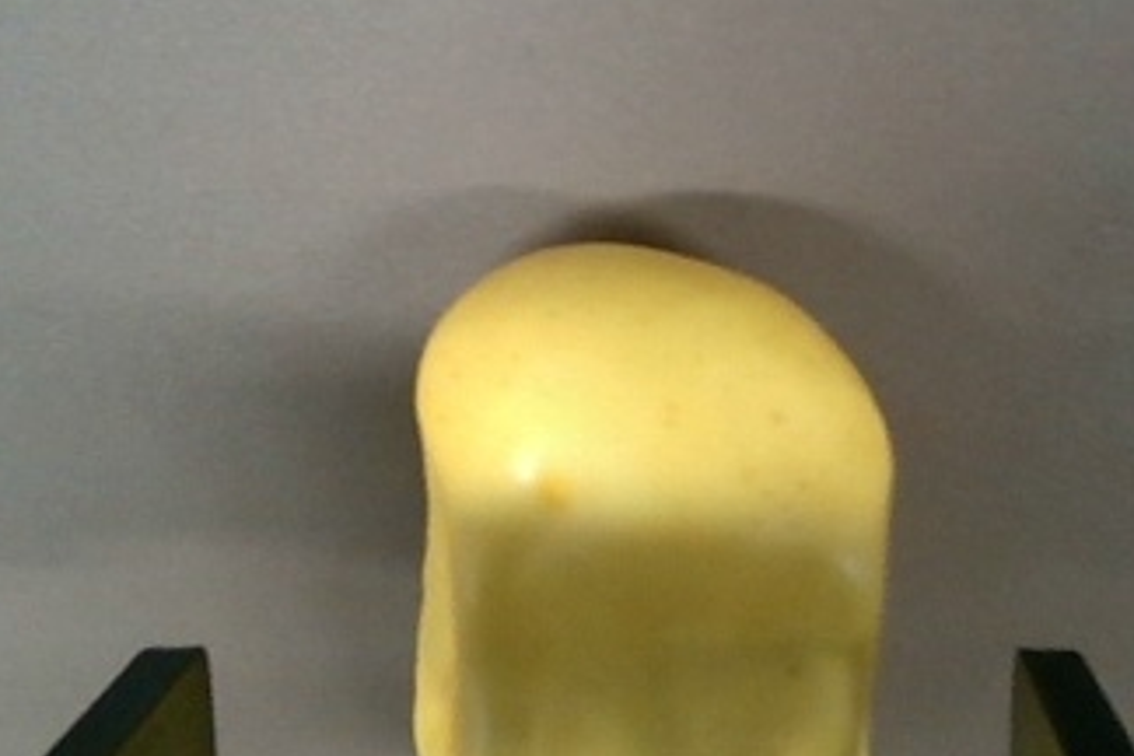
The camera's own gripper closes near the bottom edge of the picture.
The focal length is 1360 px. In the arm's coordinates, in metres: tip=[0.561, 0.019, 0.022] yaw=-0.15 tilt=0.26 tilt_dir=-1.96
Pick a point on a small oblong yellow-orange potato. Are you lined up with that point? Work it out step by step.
Small oblong yellow-orange potato: at (652, 600)
Going straight down, the gripper lands at: (614, 737)
Error right in the image ≈ 0.009 m
Error up in the image ≈ 0.042 m
Image right, in the arm's axes = (cos(yaw), sin(yaw)) = (cos(-0.15), sin(-0.15)) = (0.989, -0.149)
Image up, in the arm's axes = (-sin(yaw), cos(yaw)) = (0.149, 0.989)
Move = error right · image right + error up · image up = 0.009 · (0.989, -0.149) + 0.042 · (0.149, 0.989) = (0.015, 0.040) m
Goal = tip + move = (0.561, 0.019) + (0.015, 0.040) = (0.576, 0.059) m
Distance to move = √(0.015² + 0.040²) = 0.043 m
Lined up (within 0.02 m)? 0.043 ≥ 0.02, so no
